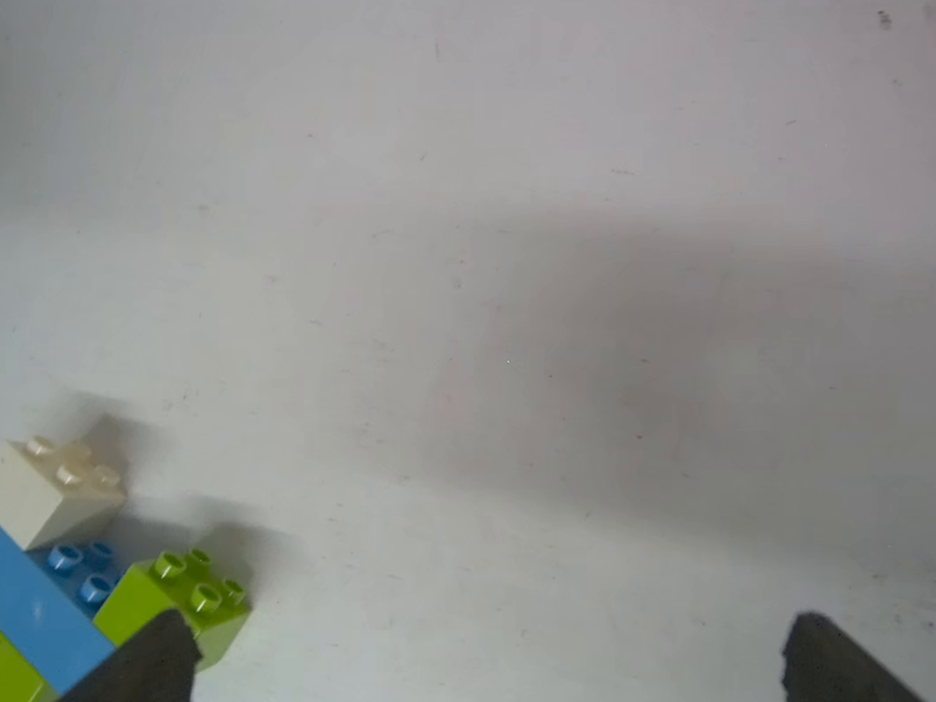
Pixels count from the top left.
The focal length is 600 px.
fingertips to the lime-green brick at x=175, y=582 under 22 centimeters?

Yes.

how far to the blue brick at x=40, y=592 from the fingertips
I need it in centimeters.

From the end effector fingertips to the blue brick at x=40, y=592 it is 16 centimeters.

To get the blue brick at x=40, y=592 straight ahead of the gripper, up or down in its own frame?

For pointing at the blue brick at x=40, y=592, the required vertical shift in the end effector's frame is down.

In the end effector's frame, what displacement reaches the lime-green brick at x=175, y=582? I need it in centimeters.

In the gripper frame, the offset from the fingertips to the lime-green brick at x=175, y=582 is 9 centimeters left, 7 centimeters down and 7 centimeters forward.

